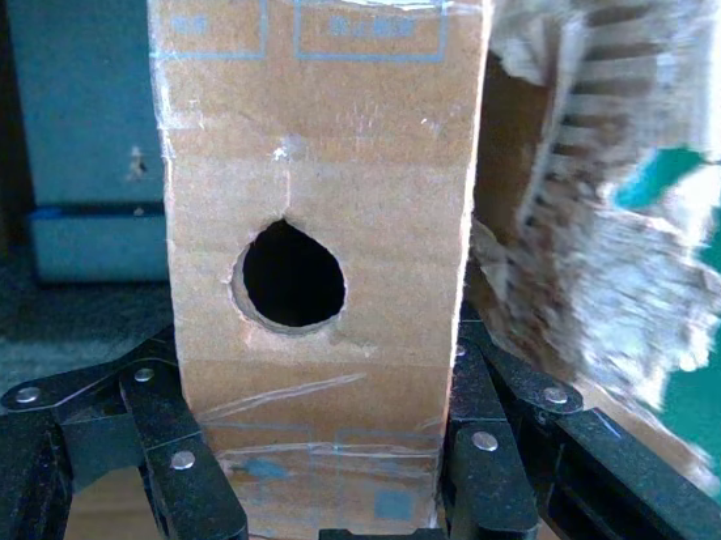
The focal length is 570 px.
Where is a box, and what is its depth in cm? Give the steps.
Position in the image: (355, 162)
Edge pixels: (169, 246), (466, 246)
Size in pixels = 466 − 169 = 297 px
Physical size ≈ 4.3 cm
Distance from the camera = focal length × physical size / size in pixels = 570 × 4.3 / 297 = 8.3 cm
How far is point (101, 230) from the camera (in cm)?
36.2
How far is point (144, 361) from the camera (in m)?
0.109
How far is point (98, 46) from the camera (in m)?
0.355
